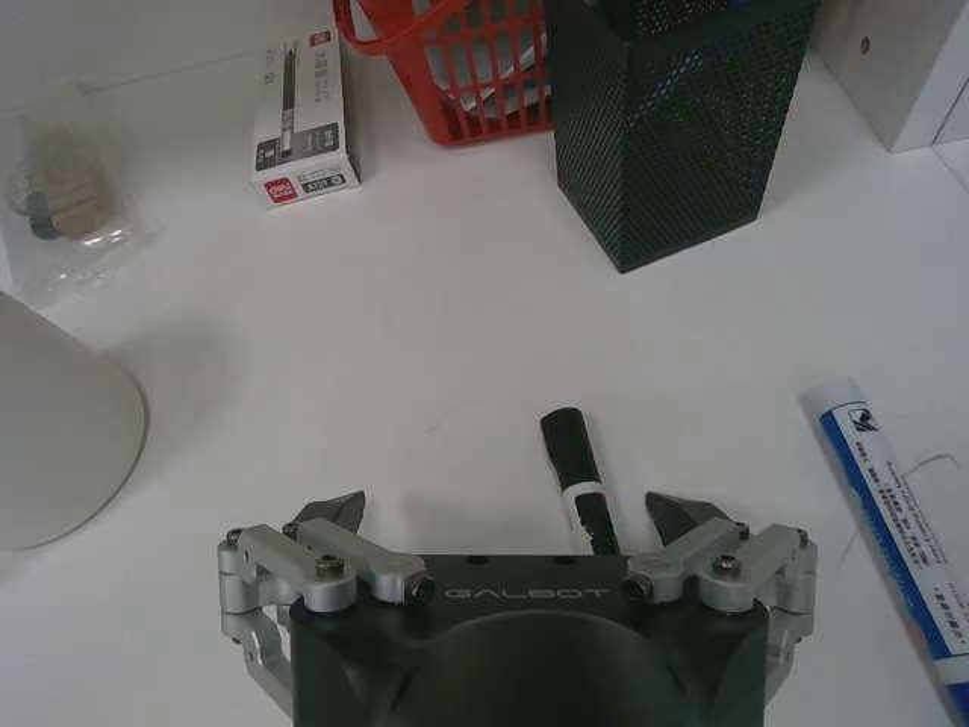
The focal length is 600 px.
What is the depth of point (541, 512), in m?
0.223
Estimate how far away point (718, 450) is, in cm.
22.3
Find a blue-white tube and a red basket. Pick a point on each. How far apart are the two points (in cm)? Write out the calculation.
Blue-white tube: at (836, 408), depth ≈ 20.9 cm
Red basket: at (465, 56), depth ≈ 28.8 cm
Offset in the image plane ≈ 21.2 cm
Depth offset = 28.8 − 20.9 = 7.9 cm
Straight-line distance = √(offset in the image plane² + depth offset²) = √(21.2² + 7.9²) = 22.6 cm
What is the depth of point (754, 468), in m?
0.216
